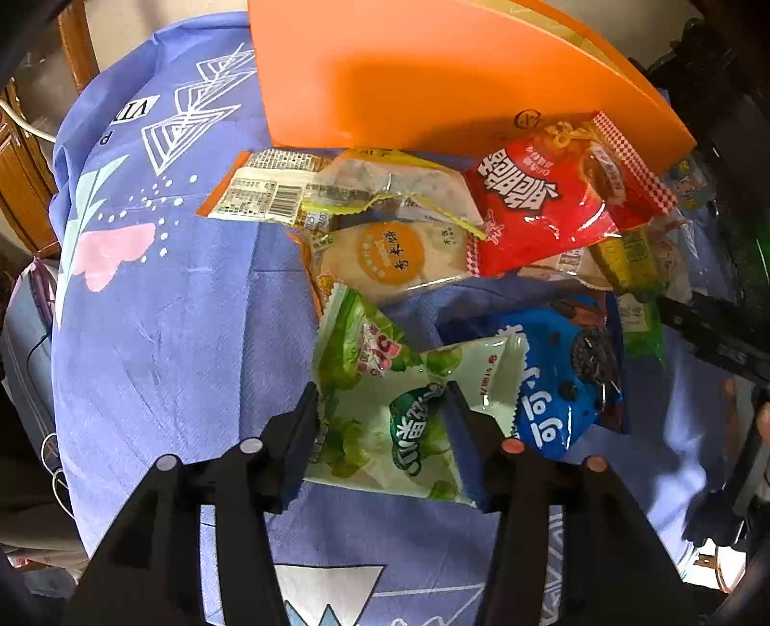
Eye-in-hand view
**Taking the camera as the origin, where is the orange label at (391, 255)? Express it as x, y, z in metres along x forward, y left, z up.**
(0.135, -0.005, 0.029)

